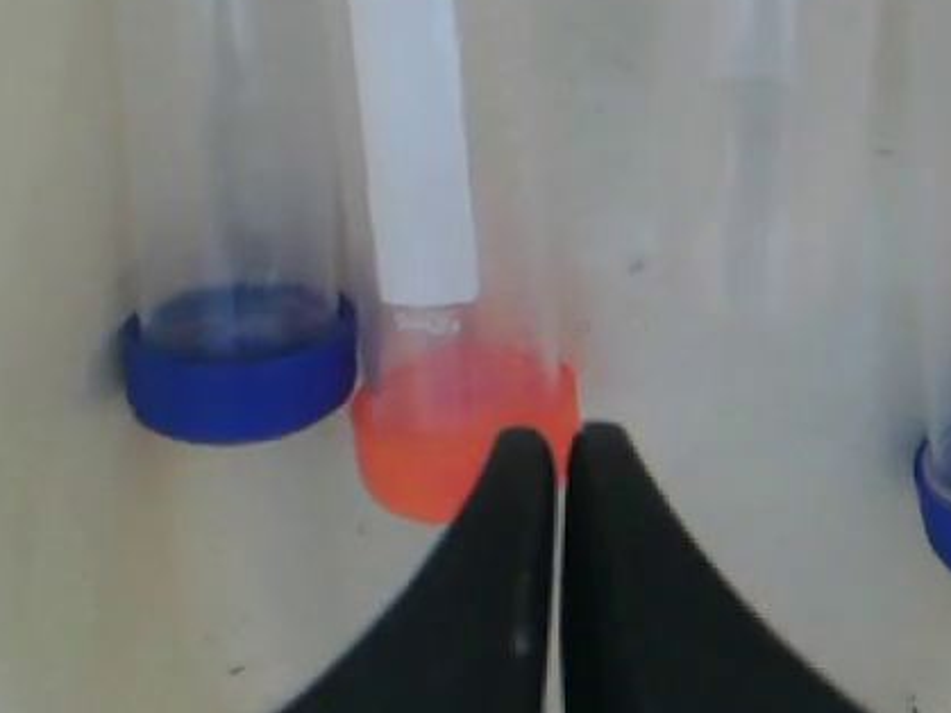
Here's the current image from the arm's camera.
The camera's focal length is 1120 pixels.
For the blue cap at (246,362), the width is 34 mm.
